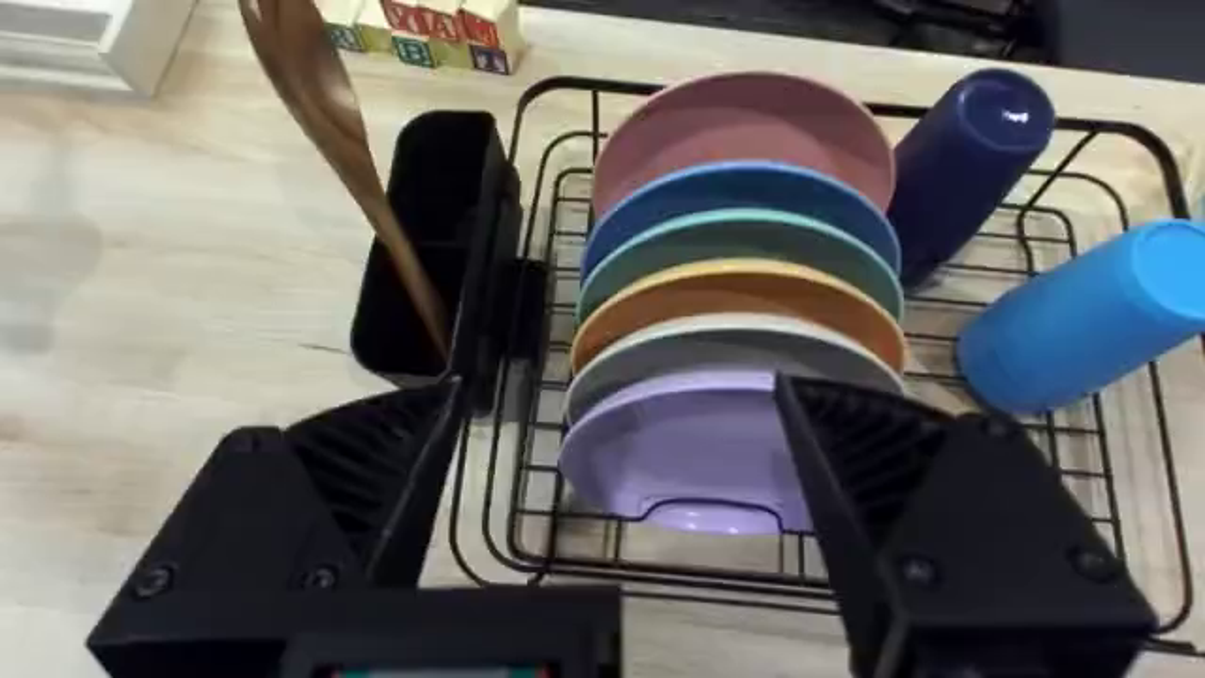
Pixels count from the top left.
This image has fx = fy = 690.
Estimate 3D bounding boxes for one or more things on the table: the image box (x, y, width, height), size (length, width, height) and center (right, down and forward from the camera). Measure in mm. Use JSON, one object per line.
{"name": "wooden alphabet block", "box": [469, 45, 41, 30], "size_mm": [26, 8, 22], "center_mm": [-88, -216, 538]}
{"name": "wooden alphabet block", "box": [394, 34, 43, 34], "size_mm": [30, 12, 22], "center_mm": [-146, -224, 541]}
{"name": "wooden alphabet block", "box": [429, 38, 45, 32], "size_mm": [34, 12, 22], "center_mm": [-118, -221, 540]}

